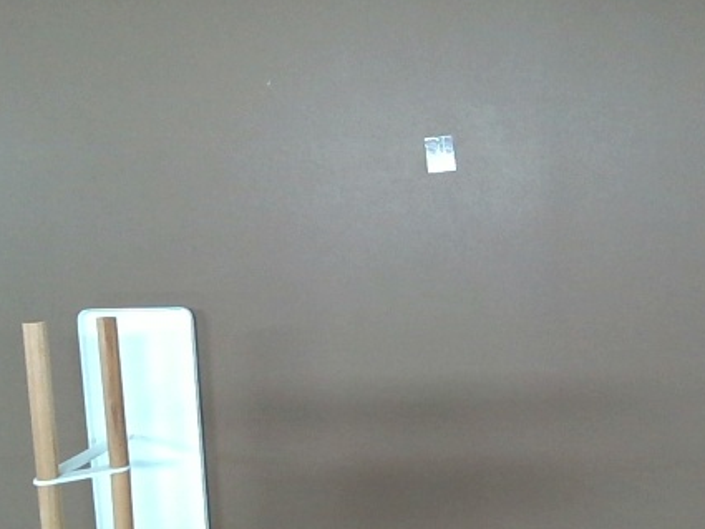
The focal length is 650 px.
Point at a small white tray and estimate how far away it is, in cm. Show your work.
Location: (156, 337)
Edge pixels: (88, 437), (202, 429)
Apparent size = sqrt((202 - 88)^2 + (437 - 429)^2) = 114 px
Real size ≈ 10.9 cm
Distance = focal length * real size / apparent size = 650 * 10.9 / 114 = 62.1 cm
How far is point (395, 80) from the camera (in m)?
0.554
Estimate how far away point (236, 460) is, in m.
0.601
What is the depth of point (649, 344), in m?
0.573
